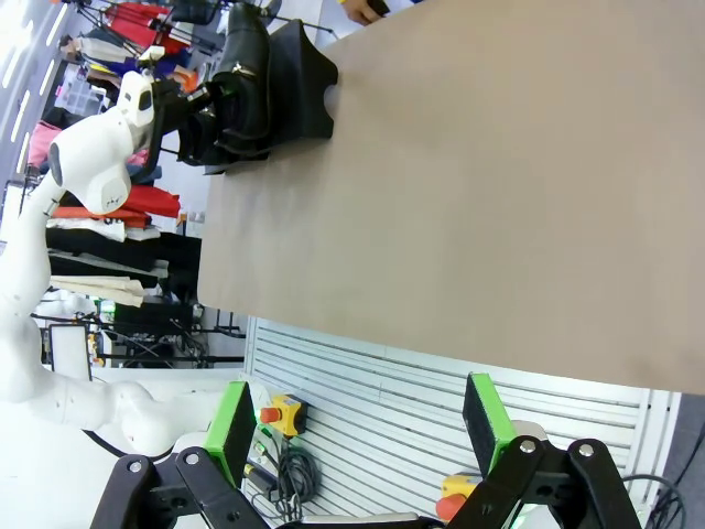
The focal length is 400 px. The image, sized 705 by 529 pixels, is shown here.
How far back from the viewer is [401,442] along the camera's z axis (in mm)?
713

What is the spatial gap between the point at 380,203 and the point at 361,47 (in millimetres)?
334

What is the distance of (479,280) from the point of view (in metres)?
0.49

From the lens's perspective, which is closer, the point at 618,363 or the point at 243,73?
the point at 618,363

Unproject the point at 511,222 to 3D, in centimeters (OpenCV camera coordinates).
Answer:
(19.5, -6.1, 47.0)

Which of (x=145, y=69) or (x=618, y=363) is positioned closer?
(x=618, y=363)

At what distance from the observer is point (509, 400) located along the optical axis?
1.890 ft

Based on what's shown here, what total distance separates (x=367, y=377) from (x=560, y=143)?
565 millimetres

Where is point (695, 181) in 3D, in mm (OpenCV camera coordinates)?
(363, -96, 306)

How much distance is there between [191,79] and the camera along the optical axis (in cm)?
397.0

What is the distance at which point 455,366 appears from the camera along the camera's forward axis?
0.65 meters

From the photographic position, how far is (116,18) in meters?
2.92

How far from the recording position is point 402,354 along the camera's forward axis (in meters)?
0.74

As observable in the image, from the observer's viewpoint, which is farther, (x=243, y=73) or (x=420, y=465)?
(x=420, y=465)

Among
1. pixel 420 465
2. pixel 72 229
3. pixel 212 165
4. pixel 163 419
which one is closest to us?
pixel 420 465

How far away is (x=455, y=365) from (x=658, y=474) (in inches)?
15.16

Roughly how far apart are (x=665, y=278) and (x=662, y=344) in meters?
0.07

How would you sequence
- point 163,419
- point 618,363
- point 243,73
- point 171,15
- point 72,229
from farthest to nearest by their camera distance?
point 171,15 > point 72,229 > point 163,419 > point 243,73 > point 618,363

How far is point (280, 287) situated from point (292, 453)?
16.65 inches

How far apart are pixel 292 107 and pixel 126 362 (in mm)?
2873

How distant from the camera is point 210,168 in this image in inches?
38.41

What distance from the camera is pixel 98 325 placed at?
8.269 feet

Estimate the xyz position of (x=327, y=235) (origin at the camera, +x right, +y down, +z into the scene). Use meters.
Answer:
(-0.047, -0.065, 0.711)
